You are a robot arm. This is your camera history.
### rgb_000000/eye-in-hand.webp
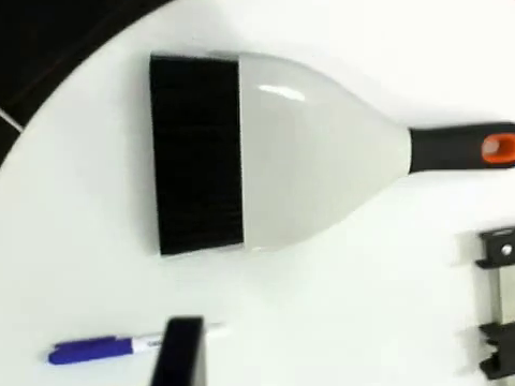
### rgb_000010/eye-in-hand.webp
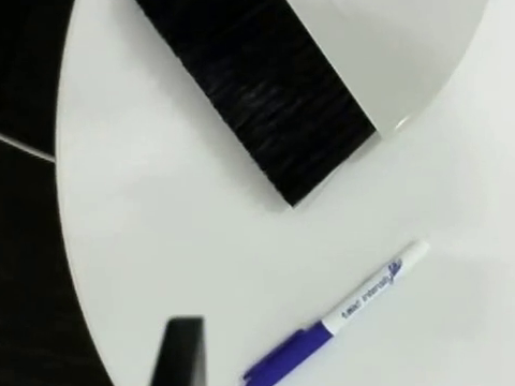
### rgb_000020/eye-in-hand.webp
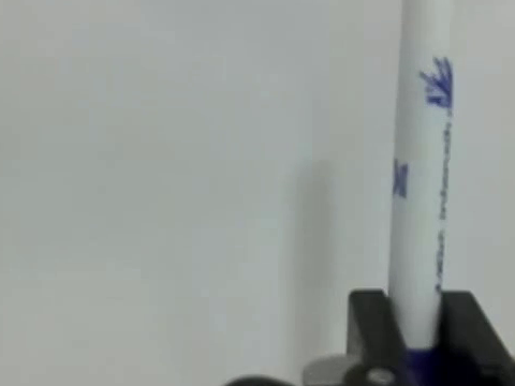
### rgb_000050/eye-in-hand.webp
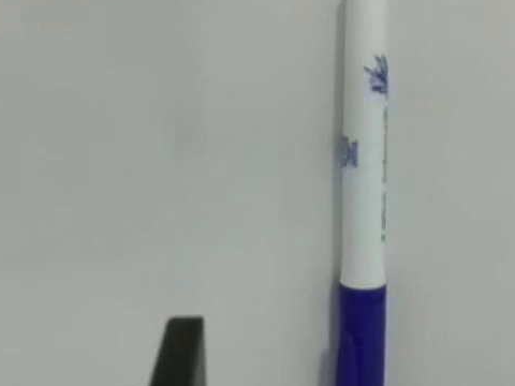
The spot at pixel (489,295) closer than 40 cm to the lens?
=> yes
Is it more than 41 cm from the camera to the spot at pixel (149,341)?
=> no
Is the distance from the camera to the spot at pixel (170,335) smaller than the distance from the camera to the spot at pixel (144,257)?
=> yes
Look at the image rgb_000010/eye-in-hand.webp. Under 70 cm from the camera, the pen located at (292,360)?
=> yes
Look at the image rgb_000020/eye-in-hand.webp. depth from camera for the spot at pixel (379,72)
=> roughly 20.5 cm
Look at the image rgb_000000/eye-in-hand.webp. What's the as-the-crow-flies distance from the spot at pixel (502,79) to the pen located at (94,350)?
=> roughly 38.1 cm
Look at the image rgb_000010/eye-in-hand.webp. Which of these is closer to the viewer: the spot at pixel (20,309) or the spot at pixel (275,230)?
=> the spot at pixel (275,230)
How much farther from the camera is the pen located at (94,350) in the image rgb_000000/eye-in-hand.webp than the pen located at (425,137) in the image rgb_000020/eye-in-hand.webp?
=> 43.5 cm
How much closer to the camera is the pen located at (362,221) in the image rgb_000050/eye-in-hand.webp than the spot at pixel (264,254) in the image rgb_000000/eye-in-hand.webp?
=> 40.8 cm
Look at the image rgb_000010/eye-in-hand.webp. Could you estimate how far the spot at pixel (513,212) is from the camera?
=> roughly 44.9 cm
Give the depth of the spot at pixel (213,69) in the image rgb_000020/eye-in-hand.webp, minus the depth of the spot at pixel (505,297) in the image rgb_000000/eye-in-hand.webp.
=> -44.0 cm
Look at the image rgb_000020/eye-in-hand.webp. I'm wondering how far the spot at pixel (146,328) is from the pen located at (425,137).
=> roughly 9.9 cm
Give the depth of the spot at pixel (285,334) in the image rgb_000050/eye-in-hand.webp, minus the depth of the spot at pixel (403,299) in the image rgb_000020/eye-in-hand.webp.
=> 5.2 cm
